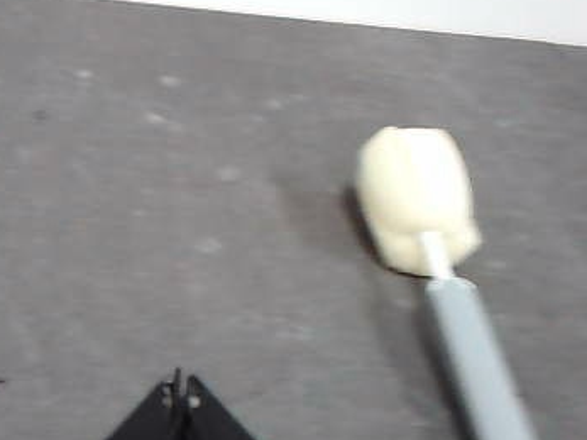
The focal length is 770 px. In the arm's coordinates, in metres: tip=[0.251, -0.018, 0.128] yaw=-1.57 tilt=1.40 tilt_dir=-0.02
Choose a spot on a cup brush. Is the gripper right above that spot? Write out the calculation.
Cup brush: at (472, 347)
Spot straight below the gripper: below the image
Offset right in the image ~ 0.136 m
Offset up in the image ~ 0.157 m
Image right, in the arm's axes = (cos(yaw), sin(yaw)) = (cos(-1.57), sin(-1.57)) = (0.001, -1.000)
Image up, in the arm's axes = (-sin(yaw), cos(yaw)) = (1.000, 0.001)
Move = offset right * image right + offset up * image up = 0.136 * (0.001, -1.000) + 0.157 * (1.000, 0.001) = (0.157, -0.136) m
Goal = tip + move = (0.251, -0.018) + (0.157, -0.136) = (0.408, -0.154) m
Length of the move = sqrt(0.157**2 + (-0.136)**2) = 0.208 m
Lined up (within 0.02 m)? 0.208 >= 0.02, so no
